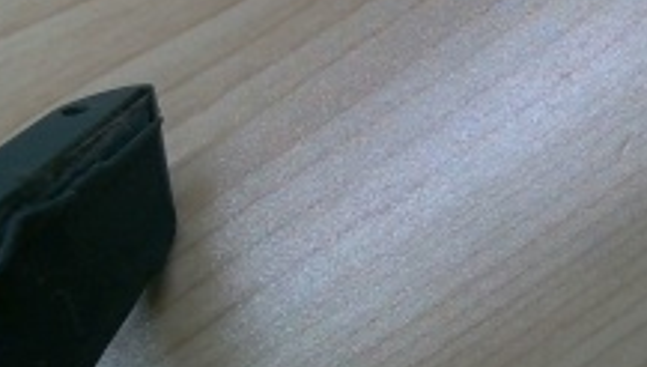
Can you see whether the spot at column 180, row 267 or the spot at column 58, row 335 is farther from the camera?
The spot at column 180, row 267 is the farther one.
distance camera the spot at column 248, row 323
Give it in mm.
97 millimetres, roughly.
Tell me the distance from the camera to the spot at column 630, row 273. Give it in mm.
Its depth is about 90 millimetres.
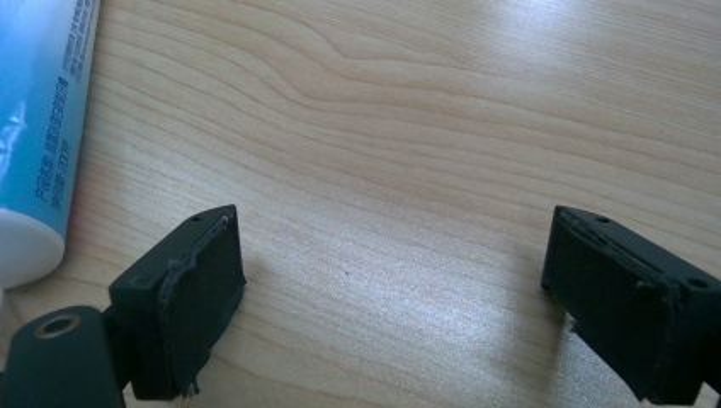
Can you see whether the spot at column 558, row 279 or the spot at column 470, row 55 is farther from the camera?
The spot at column 470, row 55 is the farther one.
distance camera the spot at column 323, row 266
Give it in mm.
105 millimetres, roughly.
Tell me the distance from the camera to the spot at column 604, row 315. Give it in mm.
Its depth is about 71 millimetres.
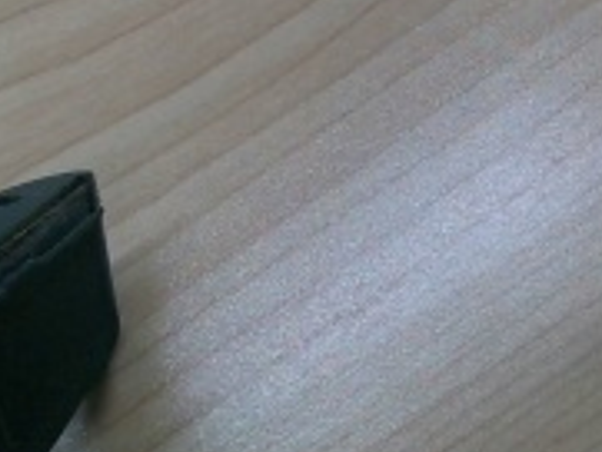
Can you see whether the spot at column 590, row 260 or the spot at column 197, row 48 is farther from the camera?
The spot at column 197, row 48 is the farther one.
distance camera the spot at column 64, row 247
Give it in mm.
79 millimetres, roughly.
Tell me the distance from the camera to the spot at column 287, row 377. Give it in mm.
Its depth is about 96 millimetres.
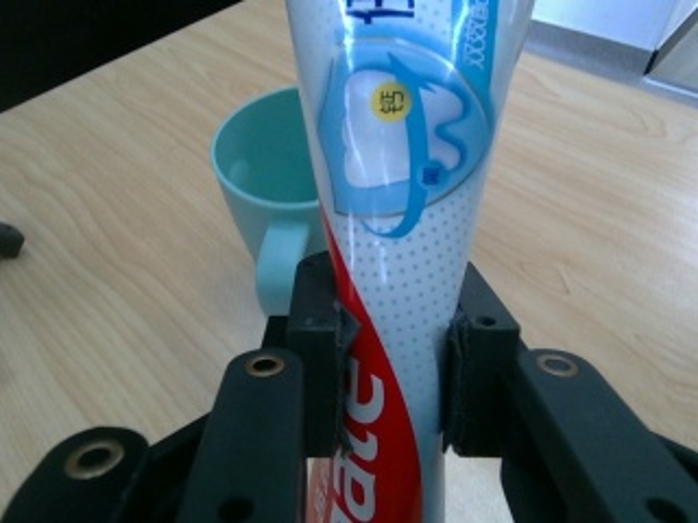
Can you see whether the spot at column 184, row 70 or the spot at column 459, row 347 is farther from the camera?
The spot at column 184, row 70 is the farther one.
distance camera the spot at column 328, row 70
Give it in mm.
71 millimetres, roughly.
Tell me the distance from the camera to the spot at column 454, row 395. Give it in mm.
Its depth is about 79 millimetres.
